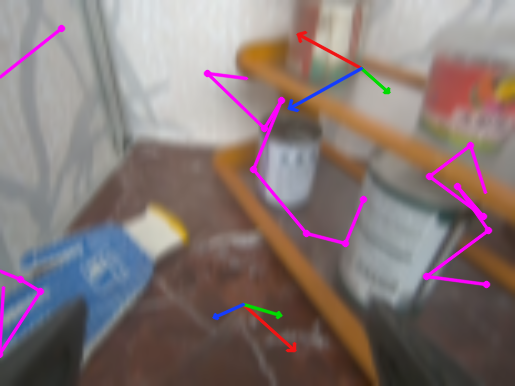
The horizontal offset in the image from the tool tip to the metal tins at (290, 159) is 3.0 in to the right.
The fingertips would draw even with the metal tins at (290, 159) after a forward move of 8.8 in.
